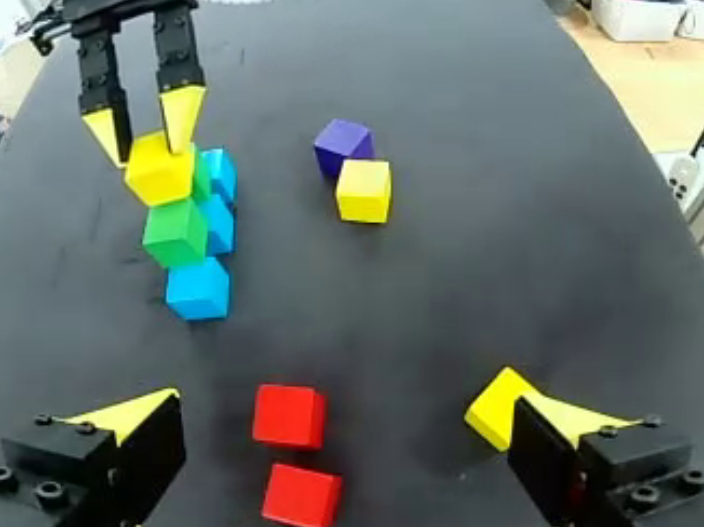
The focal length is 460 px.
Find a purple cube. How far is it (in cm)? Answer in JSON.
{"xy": [346, 141], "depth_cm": 31.2}
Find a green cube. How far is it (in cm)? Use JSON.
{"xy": [178, 227], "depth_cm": 25.4}
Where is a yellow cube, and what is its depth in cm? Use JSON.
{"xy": [363, 180], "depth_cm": 29.2}
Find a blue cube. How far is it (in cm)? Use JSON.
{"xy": [197, 288], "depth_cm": 26.6}
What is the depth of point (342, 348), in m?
0.26
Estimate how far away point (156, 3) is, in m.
0.22
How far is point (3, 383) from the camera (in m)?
0.28
